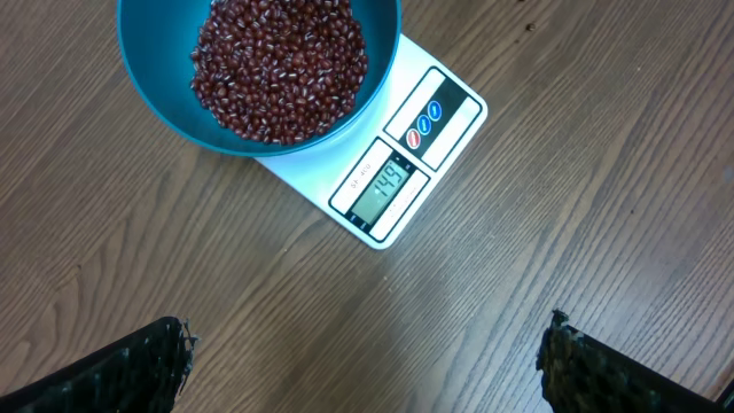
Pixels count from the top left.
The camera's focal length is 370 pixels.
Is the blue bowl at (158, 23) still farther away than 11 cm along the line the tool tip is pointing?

yes

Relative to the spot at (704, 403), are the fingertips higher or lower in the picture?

The fingertips are higher in the picture.

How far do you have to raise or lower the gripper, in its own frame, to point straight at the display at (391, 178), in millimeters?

The gripper's vertical error to the display at (391, 178), expressed in its own frame, is 39 mm down.

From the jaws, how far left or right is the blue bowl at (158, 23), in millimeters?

Compared with the fingertips, the blue bowl at (158, 23) sits off to the side by 139 mm to the left.

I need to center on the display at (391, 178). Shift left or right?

Relative to the gripper, the display at (391, 178) is on the right.

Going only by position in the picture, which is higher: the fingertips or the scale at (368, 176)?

The scale at (368, 176) is higher in the picture.

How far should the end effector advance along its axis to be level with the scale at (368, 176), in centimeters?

Only counting the approach direction, the scale at (368, 176) is forward of the fingertip plane by 20.9 cm.

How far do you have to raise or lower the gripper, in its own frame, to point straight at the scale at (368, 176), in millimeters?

The TCP, moving up or down in gripper coordinates to center on the scale at (368, 176), needs to go 37 mm down.

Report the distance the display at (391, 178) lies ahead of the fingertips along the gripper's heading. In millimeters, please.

The axial distance from the jaws to the display at (391, 178) is 210 mm.

